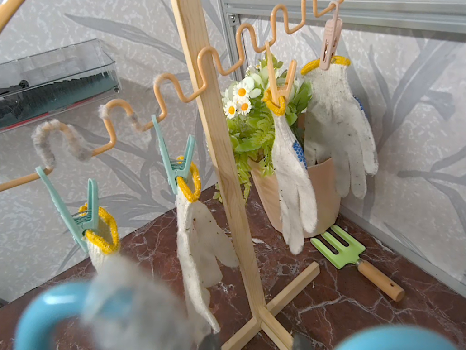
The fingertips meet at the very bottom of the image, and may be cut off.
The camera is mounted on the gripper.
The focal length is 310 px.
The mint green clip at (x=176, y=168) and the glove at (x=339, y=136), which one is more close to the robot fingers? -> the mint green clip
What about the pink clip at (x=332, y=25), within 6 in of the jaw tips? True or false? -> false
